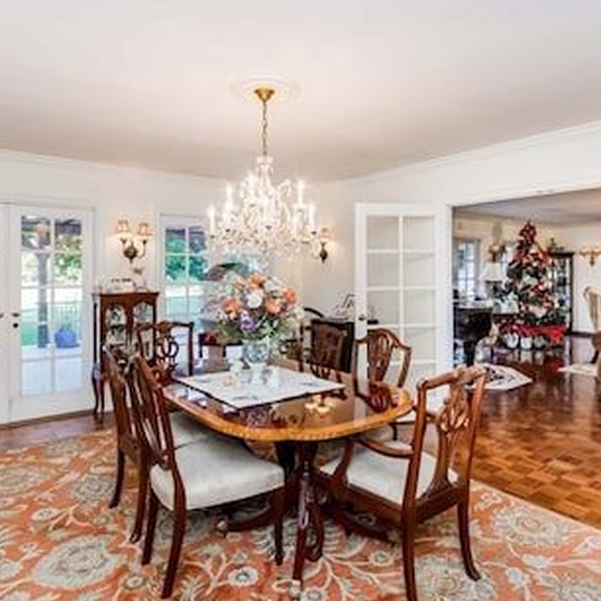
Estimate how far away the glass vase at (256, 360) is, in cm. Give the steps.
Opposite edges: (260, 338), (260, 383)
Physical size ~ 25.5 cm
Size in pixels = 383 - 338 = 45 px
Focal length ~ 510 px
Depth = focal length * physical size / size in pixels = 510 * 25.5 / 45 = 289.0 cm
